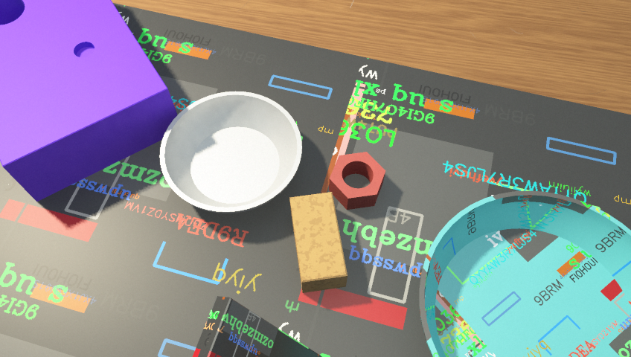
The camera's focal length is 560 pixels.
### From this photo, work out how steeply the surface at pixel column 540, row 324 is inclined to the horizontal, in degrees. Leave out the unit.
0

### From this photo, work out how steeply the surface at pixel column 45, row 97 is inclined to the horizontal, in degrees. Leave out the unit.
0

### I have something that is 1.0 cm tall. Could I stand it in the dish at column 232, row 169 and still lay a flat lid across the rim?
yep

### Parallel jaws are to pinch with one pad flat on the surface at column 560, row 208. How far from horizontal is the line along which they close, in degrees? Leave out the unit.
18

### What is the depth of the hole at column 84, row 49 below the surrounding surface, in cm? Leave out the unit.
0.5

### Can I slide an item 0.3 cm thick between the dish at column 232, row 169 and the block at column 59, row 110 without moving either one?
yep

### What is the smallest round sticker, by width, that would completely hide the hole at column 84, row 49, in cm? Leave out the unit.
1.4

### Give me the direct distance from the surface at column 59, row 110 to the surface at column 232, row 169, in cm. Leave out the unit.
11.3

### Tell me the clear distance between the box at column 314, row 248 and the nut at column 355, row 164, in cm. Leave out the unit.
0.6

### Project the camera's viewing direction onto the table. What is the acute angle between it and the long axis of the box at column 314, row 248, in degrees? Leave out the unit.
9

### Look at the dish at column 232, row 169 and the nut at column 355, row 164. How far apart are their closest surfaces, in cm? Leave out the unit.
2.1

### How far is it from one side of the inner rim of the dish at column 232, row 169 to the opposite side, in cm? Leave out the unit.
8.5

